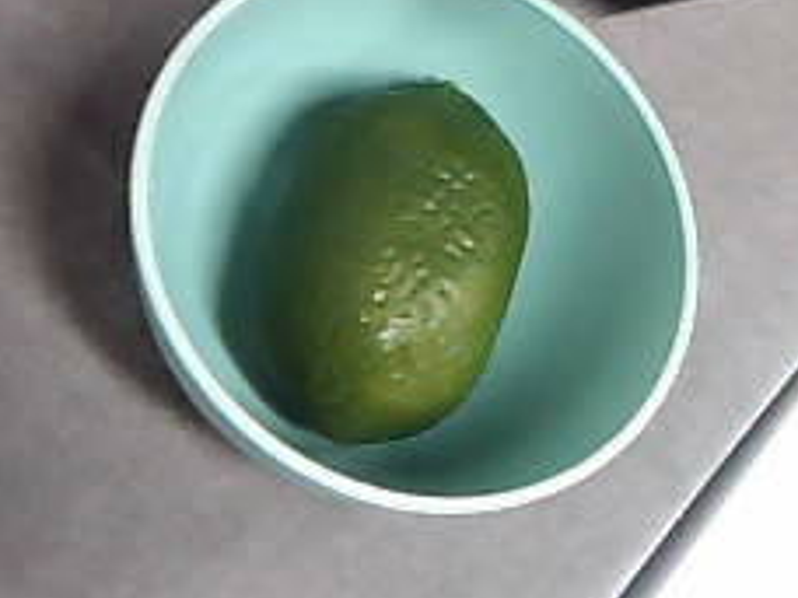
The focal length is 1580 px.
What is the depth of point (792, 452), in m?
0.41
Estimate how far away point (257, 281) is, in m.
0.35
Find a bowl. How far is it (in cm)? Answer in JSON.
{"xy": [649, 232], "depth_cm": 35.5}
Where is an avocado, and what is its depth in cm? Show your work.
Location: (397, 253)
Edges: (350, 442), (440, 85)
Size in the image = sqrt((440 - 350)^2 + (442 - 85)^2) = 368 px
Physical size: about 8.0 cm
Depth = focal length * physical size / size in the image = 1580 * 8.0 / 368 = 34.3 cm
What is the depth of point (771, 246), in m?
0.43
